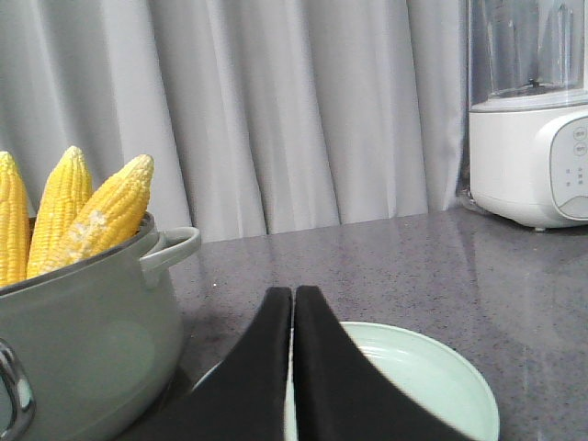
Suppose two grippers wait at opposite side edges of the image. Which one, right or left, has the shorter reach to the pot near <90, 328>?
Left.
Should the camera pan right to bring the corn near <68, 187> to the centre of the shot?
No.
